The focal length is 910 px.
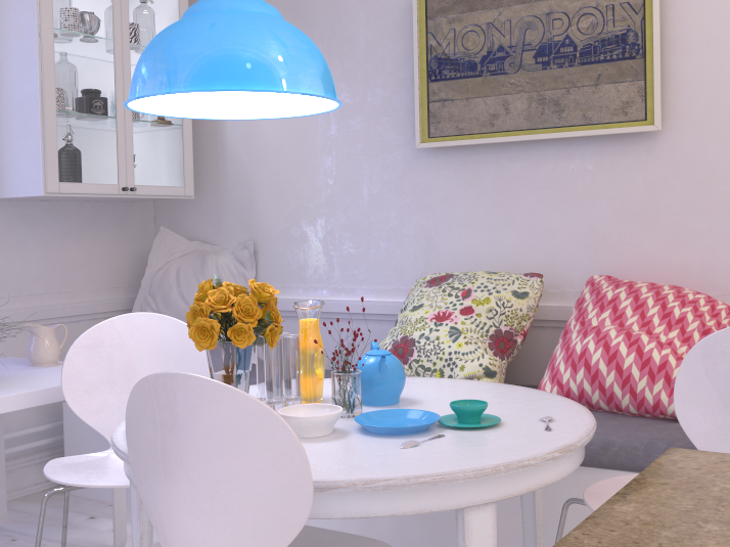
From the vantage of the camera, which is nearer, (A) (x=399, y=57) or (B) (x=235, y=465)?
(B) (x=235, y=465)

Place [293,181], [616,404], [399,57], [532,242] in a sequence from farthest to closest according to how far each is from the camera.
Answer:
[293,181], [399,57], [532,242], [616,404]

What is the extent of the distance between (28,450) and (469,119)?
233 cm

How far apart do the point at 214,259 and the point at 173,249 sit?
0.22 m

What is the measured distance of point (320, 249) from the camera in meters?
3.98

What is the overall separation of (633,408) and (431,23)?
170 cm

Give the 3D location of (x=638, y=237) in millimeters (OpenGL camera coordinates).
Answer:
(978, 128, -3211)

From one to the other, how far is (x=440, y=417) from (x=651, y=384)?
3.17 ft

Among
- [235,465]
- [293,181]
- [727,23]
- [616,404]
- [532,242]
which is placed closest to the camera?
[235,465]

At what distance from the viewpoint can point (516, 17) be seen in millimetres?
3348

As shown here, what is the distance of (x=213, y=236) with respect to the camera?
14.2 feet

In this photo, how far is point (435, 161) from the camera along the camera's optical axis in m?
3.64

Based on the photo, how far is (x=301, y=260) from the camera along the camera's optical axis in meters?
4.04

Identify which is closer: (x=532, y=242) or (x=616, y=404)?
(x=616, y=404)

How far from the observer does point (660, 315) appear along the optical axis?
287cm

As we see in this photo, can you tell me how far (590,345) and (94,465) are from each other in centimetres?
153

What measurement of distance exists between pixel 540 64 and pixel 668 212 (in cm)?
71

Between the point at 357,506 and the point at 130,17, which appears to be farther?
the point at 130,17

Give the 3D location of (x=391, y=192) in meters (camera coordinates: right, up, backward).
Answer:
(0.11, 0.34, -3.77)

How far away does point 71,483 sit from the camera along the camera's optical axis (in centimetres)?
237

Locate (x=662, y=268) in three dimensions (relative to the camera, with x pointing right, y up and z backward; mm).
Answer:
(1049, 18, -3171)

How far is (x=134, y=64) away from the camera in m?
3.88

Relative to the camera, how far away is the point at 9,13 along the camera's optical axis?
11.7ft
